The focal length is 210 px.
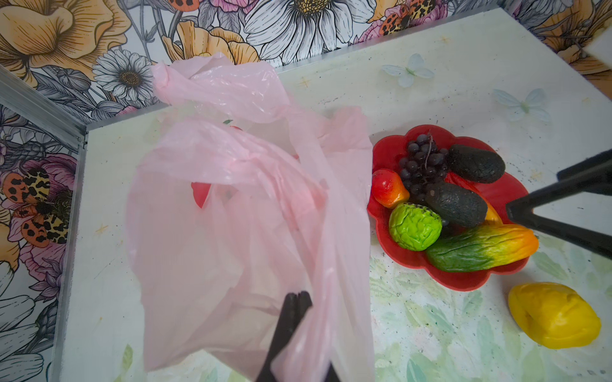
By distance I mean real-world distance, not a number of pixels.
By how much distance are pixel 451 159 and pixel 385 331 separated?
28.1 cm

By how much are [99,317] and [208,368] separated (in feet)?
0.663

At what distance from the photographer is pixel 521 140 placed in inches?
16.76

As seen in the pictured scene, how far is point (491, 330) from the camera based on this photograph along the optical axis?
1.019 ft

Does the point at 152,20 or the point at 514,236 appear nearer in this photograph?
the point at 514,236

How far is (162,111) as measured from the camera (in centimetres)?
51.7

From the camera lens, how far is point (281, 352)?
0.206 ft

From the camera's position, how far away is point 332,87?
20.16 inches

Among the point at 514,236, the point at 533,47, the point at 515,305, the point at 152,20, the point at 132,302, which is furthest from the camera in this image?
the point at 533,47

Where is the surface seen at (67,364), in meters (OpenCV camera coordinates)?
(-0.354, 0.260, 0.329)

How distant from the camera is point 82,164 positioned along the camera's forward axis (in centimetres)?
48.2

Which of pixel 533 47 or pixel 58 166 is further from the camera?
pixel 533 47

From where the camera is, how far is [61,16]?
368 mm

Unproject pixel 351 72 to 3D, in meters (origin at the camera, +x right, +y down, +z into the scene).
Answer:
(0.130, -0.255, 0.527)

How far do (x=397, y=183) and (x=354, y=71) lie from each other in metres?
0.318

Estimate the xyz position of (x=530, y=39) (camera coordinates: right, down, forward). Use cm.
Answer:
(57.7, -33.5, 53.2)

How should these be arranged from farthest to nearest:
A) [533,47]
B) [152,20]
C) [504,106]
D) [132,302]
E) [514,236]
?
1. [533,47]
2. [504,106]
3. [152,20]
4. [132,302]
5. [514,236]

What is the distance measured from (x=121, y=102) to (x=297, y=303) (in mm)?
659

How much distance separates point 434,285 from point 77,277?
0.604 m

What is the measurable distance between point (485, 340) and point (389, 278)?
0.143 m

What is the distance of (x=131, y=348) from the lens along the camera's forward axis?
332 mm

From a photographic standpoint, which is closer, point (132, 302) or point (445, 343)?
point (445, 343)

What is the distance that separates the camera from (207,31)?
455 millimetres
